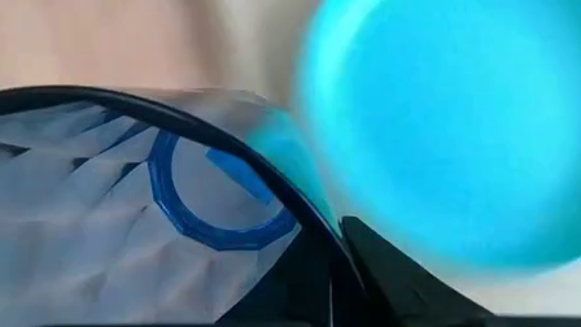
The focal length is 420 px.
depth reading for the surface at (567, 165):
0.298 m.
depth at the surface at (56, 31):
0.318 m.
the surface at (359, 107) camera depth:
0.303 m.
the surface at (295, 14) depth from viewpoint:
0.322 m.
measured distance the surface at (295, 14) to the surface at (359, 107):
0.089 m.
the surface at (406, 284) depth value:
0.069 m.
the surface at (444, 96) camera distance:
0.304 m.
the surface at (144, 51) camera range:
0.316 m.
